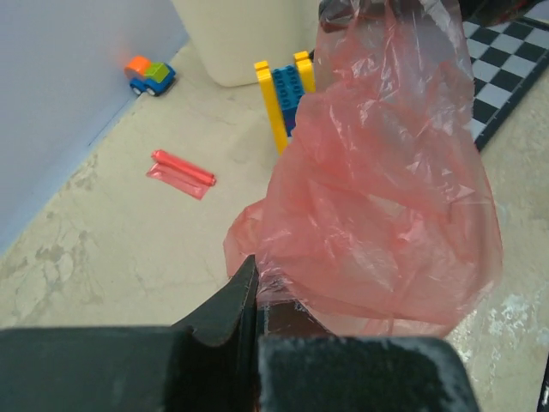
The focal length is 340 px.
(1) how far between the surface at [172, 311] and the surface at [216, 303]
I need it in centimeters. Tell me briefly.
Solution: Estimated: 37.5 cm.
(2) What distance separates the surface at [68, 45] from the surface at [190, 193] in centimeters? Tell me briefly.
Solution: About 30.8 cm, straight-line.
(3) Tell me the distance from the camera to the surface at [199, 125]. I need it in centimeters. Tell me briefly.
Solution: The depth is 57.0 cm.
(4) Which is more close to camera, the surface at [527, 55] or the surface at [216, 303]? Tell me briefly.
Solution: The surface at [216, 303] is nearer the lens.
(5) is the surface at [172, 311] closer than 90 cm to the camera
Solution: Yes.
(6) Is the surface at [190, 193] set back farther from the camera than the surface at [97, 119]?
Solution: No.
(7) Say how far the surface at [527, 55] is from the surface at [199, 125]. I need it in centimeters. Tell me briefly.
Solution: ~52.6 cm
